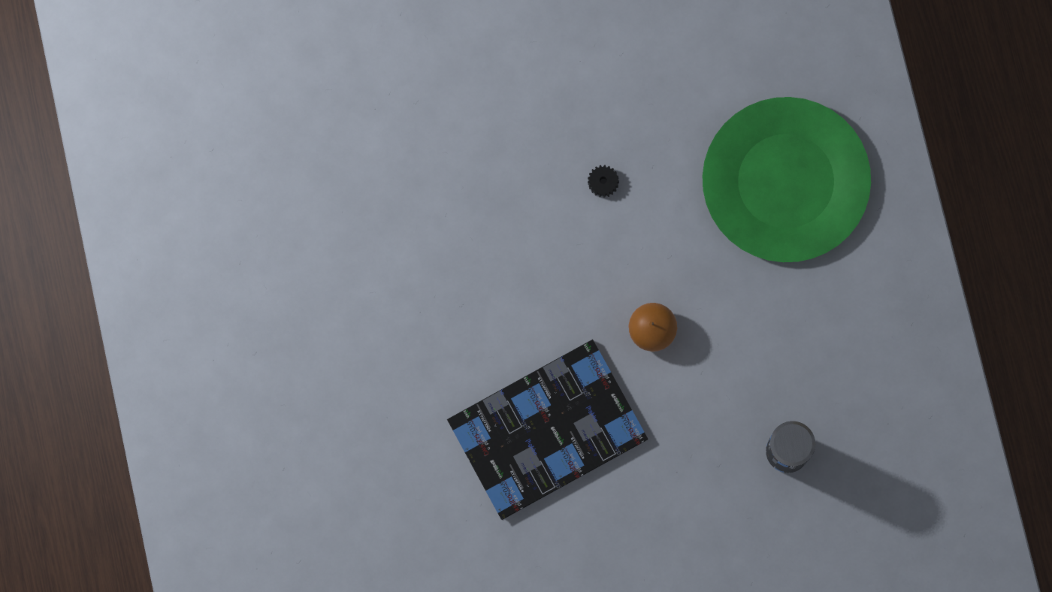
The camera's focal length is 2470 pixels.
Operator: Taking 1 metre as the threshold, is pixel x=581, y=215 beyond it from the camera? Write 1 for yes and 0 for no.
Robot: 1
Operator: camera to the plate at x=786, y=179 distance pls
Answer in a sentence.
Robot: The depth of the plate at x=786, y=179 is 3.07 metres.
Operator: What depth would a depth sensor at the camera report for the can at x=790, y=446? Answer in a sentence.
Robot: Along the camera's viewing axis, the can at x=790, y=446 is 2.90 metres out.
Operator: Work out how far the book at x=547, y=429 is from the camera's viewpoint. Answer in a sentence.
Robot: The book at x=547, y=429 lies at roughly 3.03 metres from the camera.
